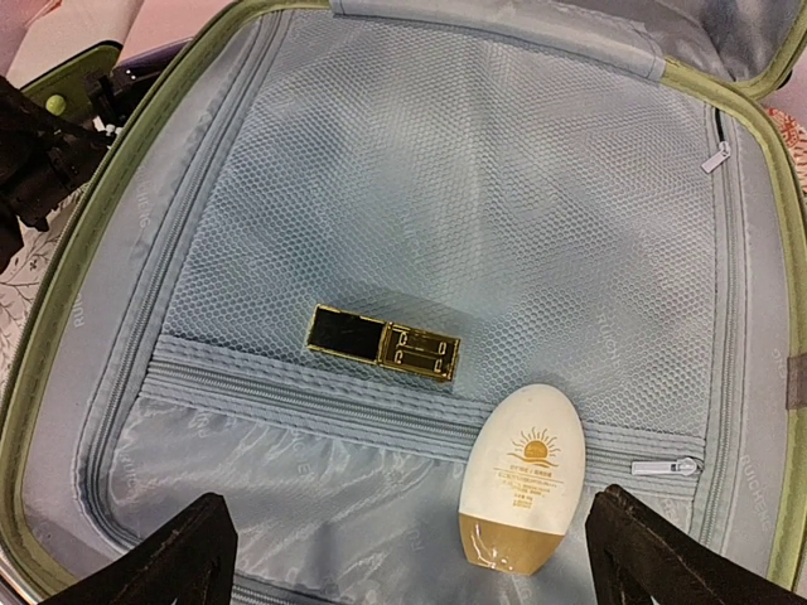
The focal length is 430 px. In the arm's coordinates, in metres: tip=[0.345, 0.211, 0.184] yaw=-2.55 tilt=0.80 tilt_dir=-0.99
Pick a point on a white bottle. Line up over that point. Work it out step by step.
White bottle: pixel (525, 472)
Going straight down, the gripper lands at: (410, 485)
Error right in the picture ≈ 0.056 m
Error up in the picture ≈ 0.005 m
Picture right, in the arm's axes = (cos(yaw), sin(yaw)) = (cos(-2.55), sin(-2.55)) = (-0.830, -0.558)
Picture up, in the arm's axes = (-sin(yaw), cos(yaw)) = (0.558, -0.830)
Move = error right * picture right + error up * picture up = 0.056 * (-0.830, -0.558) + 0.005 * (0.558, -0.830) = (-0.044, -0.035) m
New position = tip + move = (0.345, 0.211) + (-0.044, -0.035) = (0.301, 0.176) m
Length of the move = sqrt((-0.044)^2 + (-0.035)^2) = 0.056 m
Lined up before the move (within 0.02 m)? 0.056 >= 0.02, so no
